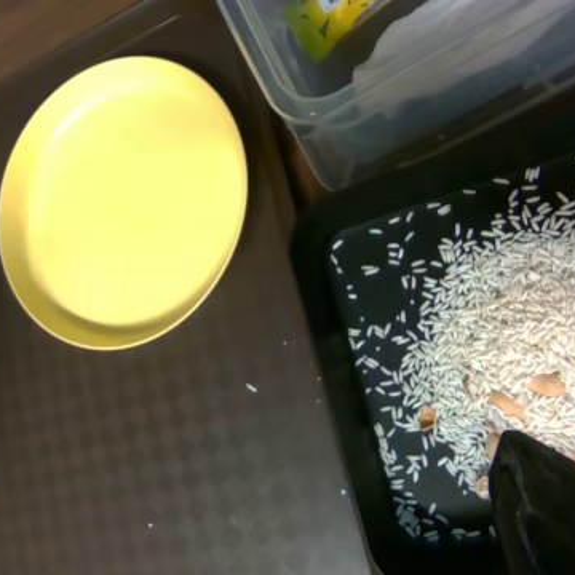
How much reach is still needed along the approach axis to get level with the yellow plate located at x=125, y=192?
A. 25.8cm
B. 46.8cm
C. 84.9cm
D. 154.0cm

A.

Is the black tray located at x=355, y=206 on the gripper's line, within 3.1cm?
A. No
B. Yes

A.

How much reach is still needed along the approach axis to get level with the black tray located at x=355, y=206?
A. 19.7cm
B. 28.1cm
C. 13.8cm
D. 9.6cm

A.

